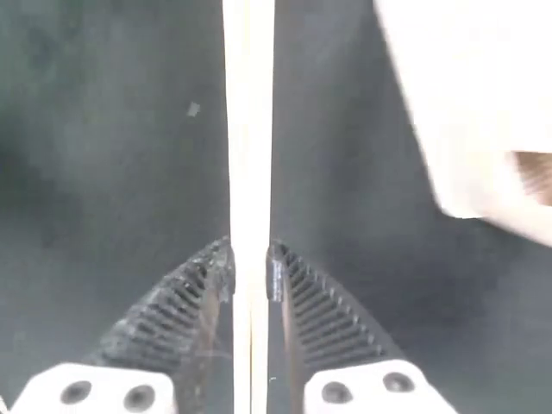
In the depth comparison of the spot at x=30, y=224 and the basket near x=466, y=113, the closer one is the basket near x=466, y=113.
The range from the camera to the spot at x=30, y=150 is 7 in.
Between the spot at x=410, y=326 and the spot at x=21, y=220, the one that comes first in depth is the spot at x=21, y=220.
